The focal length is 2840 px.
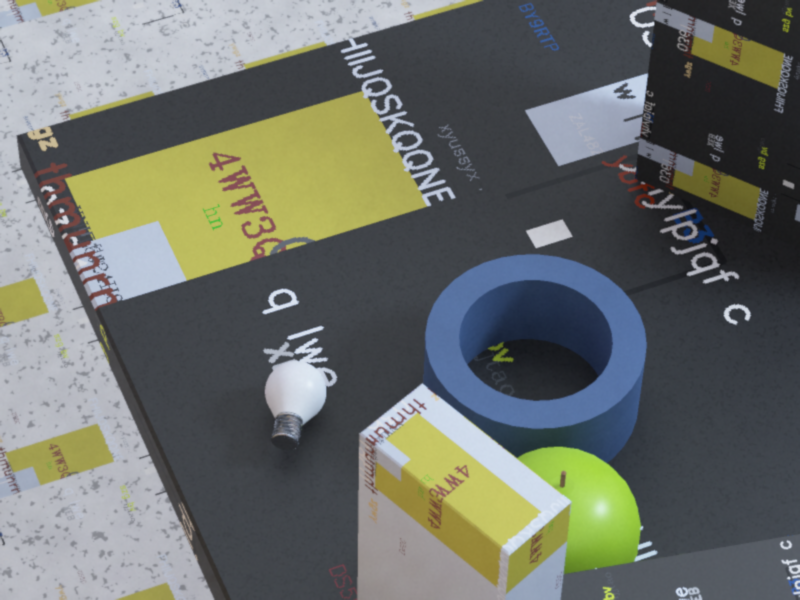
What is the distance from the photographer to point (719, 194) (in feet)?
4.934

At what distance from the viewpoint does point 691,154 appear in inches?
58.78

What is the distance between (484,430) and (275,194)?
21.5 centimetres

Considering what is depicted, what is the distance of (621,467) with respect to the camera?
1.411 m

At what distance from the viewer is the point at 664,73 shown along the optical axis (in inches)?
57.47

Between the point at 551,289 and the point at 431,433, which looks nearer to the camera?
the point at 431,433

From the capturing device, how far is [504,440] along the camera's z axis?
137.7 cm

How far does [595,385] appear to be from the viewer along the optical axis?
1.382 metres

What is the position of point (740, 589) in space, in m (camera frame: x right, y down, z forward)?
(0.153, 0.130, 1.277)

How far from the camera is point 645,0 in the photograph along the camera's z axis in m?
1.617

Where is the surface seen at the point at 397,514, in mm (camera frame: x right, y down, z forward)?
(-1, 92, 1221)

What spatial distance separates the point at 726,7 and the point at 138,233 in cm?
33.4

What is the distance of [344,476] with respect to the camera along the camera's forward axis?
1.404 meters

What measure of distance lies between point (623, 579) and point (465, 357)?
20.0 centimetres

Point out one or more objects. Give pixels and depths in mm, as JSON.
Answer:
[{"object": "bulb", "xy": [293, 400], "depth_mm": 1402}]

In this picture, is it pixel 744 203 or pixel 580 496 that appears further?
pixel 744 203

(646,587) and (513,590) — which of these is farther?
(646,587)

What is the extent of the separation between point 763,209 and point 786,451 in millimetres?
145
